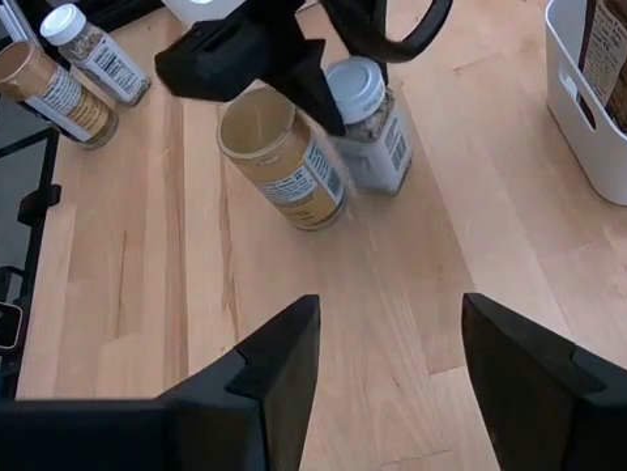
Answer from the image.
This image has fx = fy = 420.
Operator: Estimate depth: the point at 412,424. [inches]
Robot: About 10.5 inches from the camera.
Operator: Estimate depth: the point at 114,200. [inches]
Robot: About 18.5 inches from the camera.
Operator: Estimate depth: the point at 59,213. [inches]
Robot: About 19.6 inches from the camera.
Operator: Estimate depth: the point at 148,343. [inches]
Robot: About 14.8 inches from the camera.
Operator: Estimate depth: the point at 303,152. [inches]
Robot: About 11.1 inches from the camera.
Operator: Estimate depth: the point at 267,211. [inches]
Robot: About 15.2 inches from the camera.
Operator: please estimate depth for the point at 173,275
[inches]
Robot: 15.6 inches, roughly.
